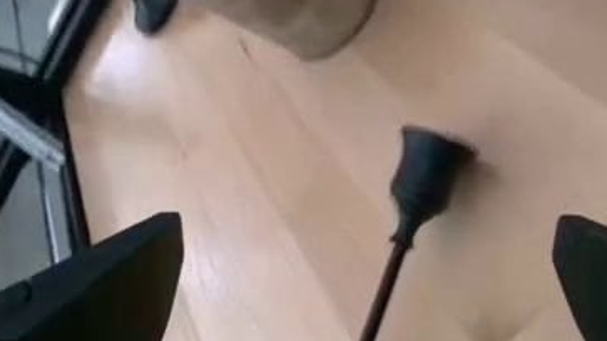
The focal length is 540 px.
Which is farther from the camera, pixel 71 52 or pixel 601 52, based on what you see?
pixel 71 52

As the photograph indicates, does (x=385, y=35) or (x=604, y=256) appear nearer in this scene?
(x=604, y=256)

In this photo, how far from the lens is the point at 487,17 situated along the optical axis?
0.229 metres

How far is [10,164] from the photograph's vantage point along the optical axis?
683mm

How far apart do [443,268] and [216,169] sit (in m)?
0.185

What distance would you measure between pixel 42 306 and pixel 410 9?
23.4 cm

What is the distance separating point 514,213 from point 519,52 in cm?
6.5

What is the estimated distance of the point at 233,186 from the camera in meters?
0.340

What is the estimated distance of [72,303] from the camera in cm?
7.1

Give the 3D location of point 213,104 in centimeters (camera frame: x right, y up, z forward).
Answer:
(-6.3, 4.7, 38.2)

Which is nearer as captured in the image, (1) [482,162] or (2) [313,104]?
(1) [482,162]

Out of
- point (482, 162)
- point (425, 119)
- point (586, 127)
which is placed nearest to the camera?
point (586, 127)

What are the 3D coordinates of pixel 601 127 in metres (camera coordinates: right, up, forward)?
(0.104, 0.015, 0.185)

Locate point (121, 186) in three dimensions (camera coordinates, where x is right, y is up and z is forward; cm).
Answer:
(-15.1, -1.3, 46.0)

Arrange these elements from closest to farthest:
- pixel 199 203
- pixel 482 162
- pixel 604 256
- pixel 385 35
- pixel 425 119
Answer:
pixel 604 256, pixel 482 162, pixel 425 119, pixel 385 35, pixel 199 203

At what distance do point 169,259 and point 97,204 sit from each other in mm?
418

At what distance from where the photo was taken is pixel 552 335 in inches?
7.17

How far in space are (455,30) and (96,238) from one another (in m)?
0.361

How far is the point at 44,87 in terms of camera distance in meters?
0.627

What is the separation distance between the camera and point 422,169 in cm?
20.7

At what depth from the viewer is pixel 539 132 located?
0.659 feet

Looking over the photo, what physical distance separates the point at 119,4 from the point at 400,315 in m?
0.472

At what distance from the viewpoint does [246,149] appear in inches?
13.33
